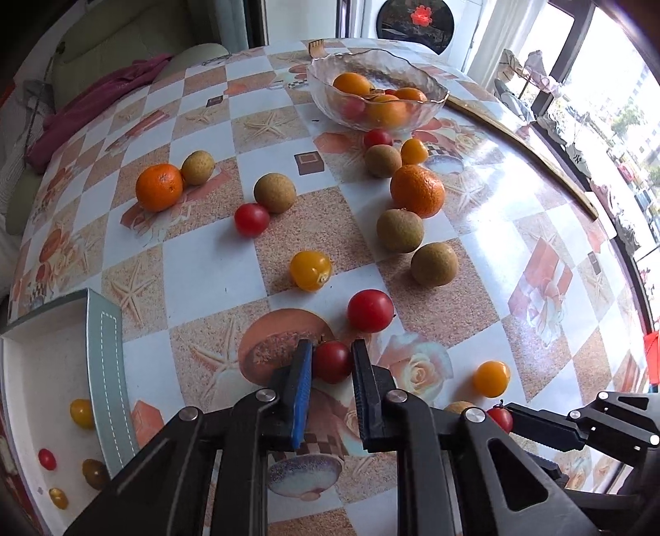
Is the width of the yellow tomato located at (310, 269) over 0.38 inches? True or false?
True
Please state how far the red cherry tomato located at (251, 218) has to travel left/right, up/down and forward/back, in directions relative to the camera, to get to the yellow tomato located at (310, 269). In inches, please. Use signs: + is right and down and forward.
[1.4, 1.2, -0.4]
